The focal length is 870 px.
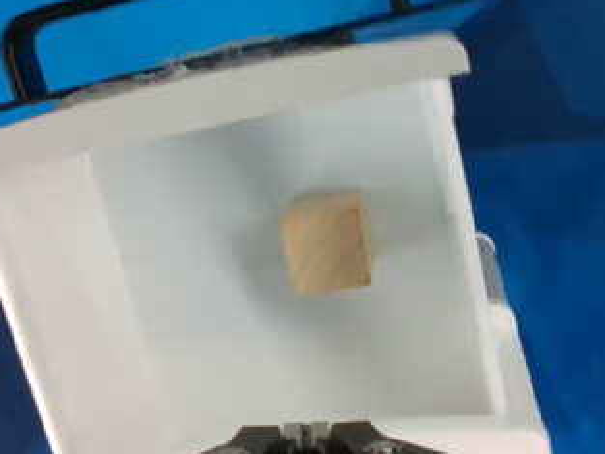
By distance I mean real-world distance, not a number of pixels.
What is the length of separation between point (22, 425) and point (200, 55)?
0.841 feet

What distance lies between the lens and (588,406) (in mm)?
473

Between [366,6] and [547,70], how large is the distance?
95 millimetres

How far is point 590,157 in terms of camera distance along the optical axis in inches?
17.11

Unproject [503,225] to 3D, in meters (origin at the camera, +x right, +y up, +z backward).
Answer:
(0.104, 0.001, -0.452)

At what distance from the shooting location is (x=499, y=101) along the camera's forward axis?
1.422 feet

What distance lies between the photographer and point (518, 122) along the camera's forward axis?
43.5 cm

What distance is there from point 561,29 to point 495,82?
0.039 metres

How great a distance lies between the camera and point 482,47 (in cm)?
42.7

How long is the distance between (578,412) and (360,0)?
0.249m

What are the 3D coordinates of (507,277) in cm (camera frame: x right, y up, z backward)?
(10.8, -2.7, -46.0)

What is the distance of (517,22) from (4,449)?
392mm

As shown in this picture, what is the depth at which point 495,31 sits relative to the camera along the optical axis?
0.424 metres

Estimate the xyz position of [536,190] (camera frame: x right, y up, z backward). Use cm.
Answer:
(11.9, 1.9, -44.4)

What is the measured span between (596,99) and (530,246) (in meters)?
0.081

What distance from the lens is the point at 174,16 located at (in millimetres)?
448

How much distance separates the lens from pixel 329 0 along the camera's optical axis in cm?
43.3

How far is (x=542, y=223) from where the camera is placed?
448 mm
